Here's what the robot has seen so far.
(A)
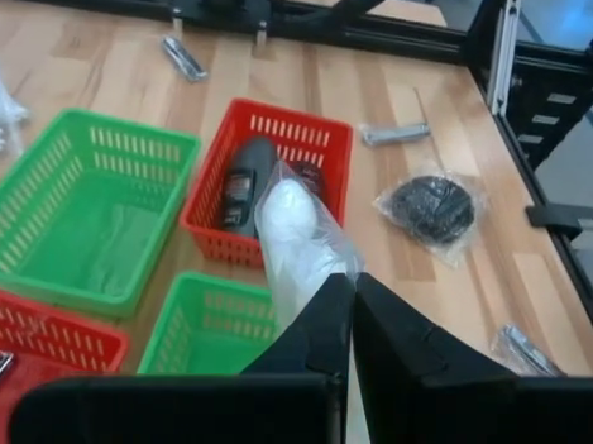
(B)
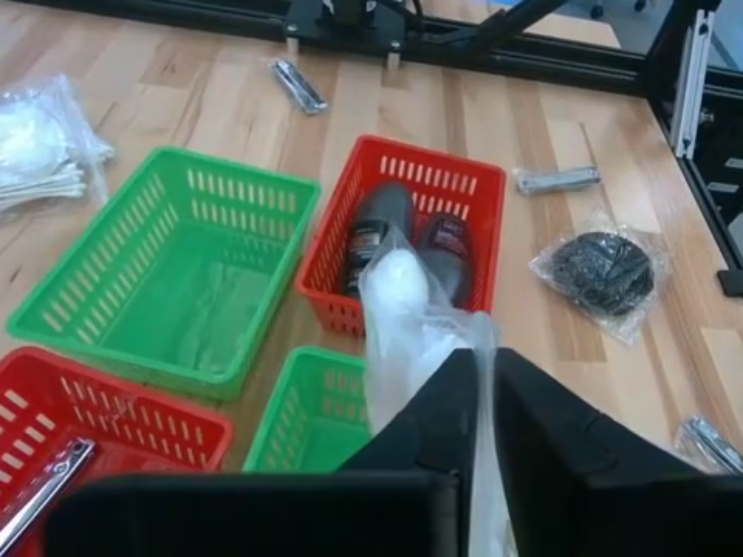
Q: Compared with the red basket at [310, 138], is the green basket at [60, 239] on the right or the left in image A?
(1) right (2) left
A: (2)
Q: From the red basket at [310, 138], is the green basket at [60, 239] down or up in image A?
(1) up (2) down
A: (2)
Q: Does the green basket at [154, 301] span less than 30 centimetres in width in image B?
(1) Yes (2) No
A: (1)
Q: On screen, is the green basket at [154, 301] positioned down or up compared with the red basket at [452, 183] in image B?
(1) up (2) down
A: (2)
